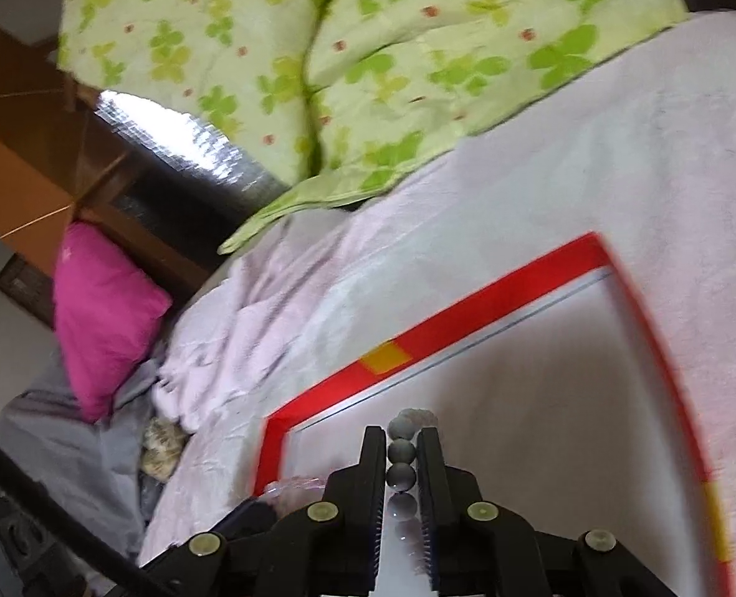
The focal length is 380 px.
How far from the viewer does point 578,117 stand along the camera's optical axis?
10.29 inches

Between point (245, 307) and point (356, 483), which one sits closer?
point (356, 483)

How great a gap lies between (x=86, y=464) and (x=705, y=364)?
3.116ft

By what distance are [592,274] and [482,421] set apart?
0.294ft

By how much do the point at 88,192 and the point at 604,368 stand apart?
3.250 feet

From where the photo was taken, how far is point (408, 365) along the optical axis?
22.3 centimetres

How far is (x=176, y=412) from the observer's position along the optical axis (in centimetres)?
58.8

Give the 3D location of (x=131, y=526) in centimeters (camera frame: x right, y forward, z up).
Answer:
(-47.6, 54.1, -42.5)

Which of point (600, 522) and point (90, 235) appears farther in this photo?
point (90, 235)

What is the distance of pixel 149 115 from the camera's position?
2.473ft

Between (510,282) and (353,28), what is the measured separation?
0.551 m

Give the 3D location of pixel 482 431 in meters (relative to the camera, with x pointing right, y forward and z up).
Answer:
(0.053, 0.166, -0.062)

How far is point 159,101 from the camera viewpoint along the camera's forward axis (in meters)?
0.675

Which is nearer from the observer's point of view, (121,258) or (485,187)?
(485,187)

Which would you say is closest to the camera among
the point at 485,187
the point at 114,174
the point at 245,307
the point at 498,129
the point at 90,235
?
the point at 485,187

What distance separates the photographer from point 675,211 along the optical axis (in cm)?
14.9

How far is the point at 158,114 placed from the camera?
75.3cm

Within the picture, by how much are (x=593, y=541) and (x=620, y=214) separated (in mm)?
183

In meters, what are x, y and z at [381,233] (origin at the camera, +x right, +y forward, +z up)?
(0.014, 0.404, 0.069)

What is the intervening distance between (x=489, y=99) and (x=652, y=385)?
37.4cm

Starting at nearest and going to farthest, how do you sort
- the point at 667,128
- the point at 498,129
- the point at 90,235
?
the point at 667,128
the point at 498,129
the point at 90,235

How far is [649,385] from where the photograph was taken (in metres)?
0.116

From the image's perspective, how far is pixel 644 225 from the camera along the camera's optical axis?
0.161m
